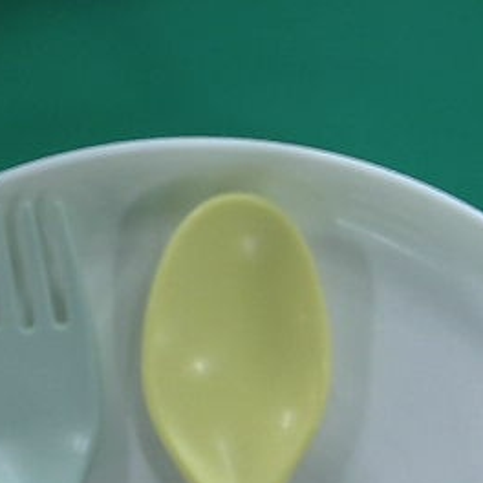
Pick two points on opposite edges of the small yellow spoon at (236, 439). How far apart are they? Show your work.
Actual size: about 2.7 cm
Edge pixels: (160, 439), (311, 439)
Size in the image = 311 - 160 = 151 px
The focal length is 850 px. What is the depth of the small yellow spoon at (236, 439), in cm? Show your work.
Distance from the camera = focal length * actual size / size in the image = 850 * 2.7 / 151 = 15.2 cm
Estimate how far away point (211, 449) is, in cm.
15.3
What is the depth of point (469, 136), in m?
0.165
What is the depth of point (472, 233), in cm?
15.0
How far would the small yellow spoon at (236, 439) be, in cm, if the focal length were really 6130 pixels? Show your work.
Distance from the camera = focal length * actual size / size in the image = 6130 * 2.7 / 151 = 109.6 cm
